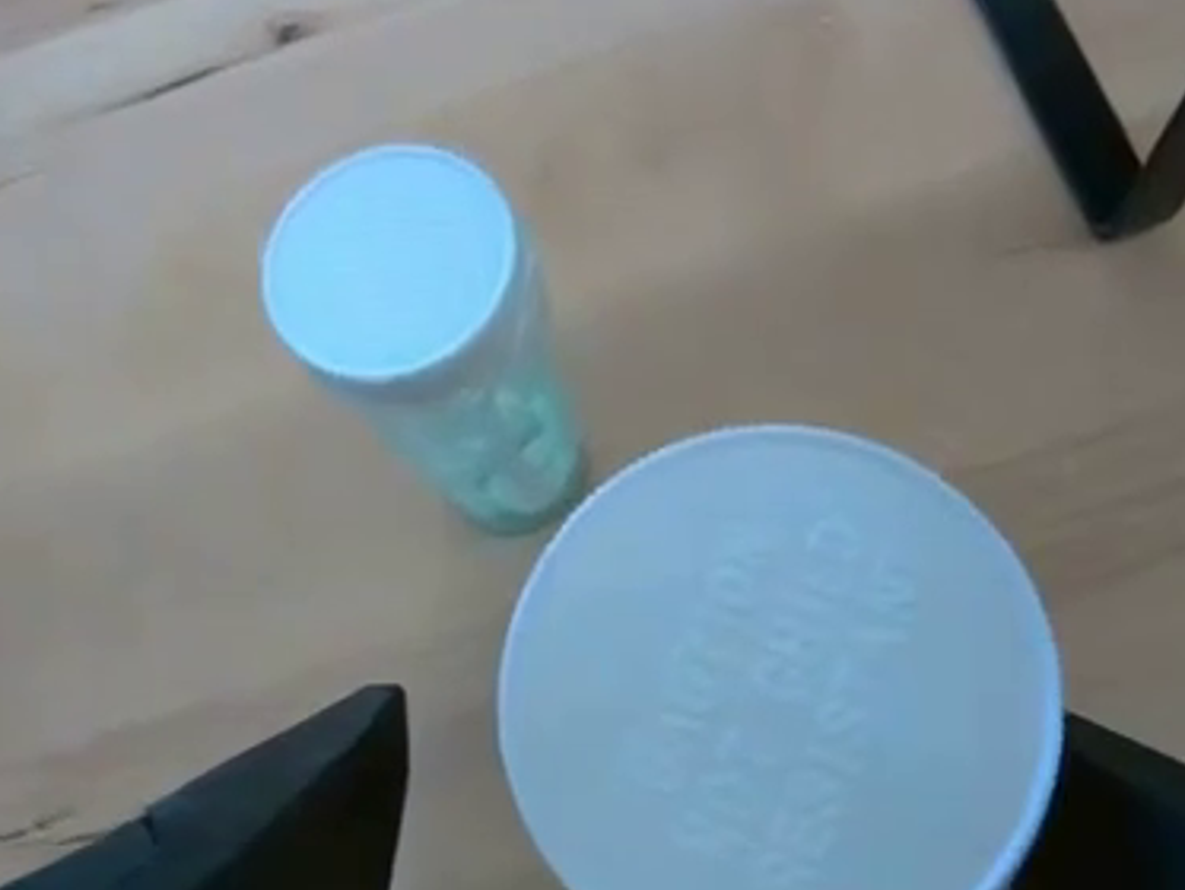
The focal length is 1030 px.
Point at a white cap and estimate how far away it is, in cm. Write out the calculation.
Pixel: (392, 255)
Edge pixels: (262, 271), (519, 271)
Apparent size = 519 - 262 = 257 px
True size ~ 2.7 cm
Depth = focal length * true size / apparent size = 1030 * 2.7 / 257 = 10.8 cm
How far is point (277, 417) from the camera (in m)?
0.178
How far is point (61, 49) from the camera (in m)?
0.203
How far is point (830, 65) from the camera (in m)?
0.182
